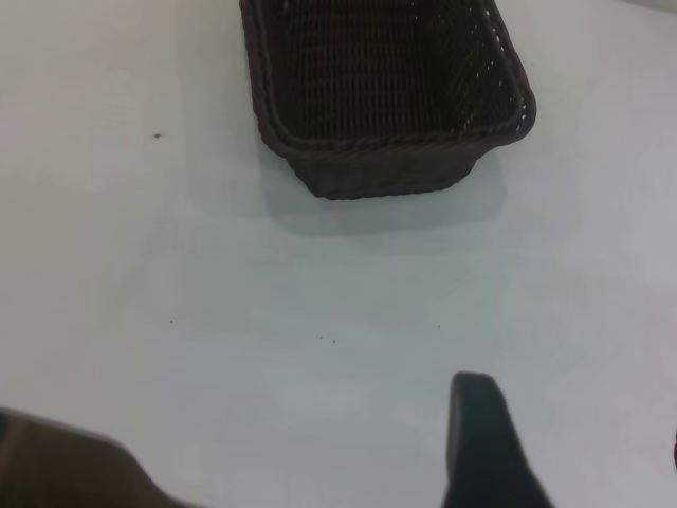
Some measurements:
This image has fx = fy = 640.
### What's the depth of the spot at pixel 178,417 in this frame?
around 426 millimetres

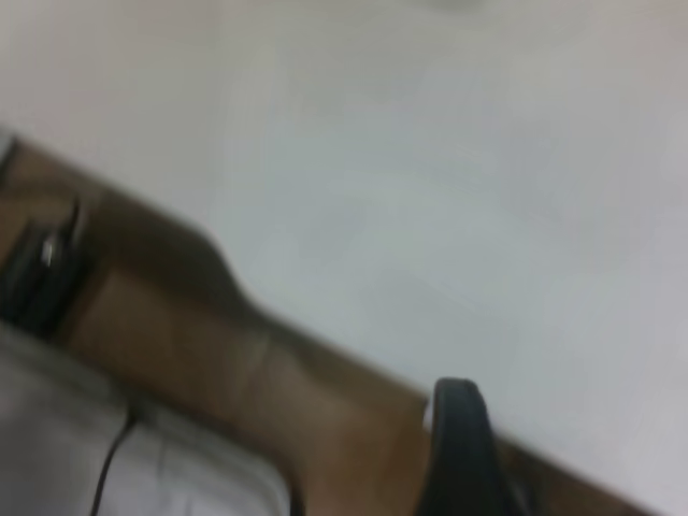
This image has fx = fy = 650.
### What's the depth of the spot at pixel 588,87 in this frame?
around 423 millimetres

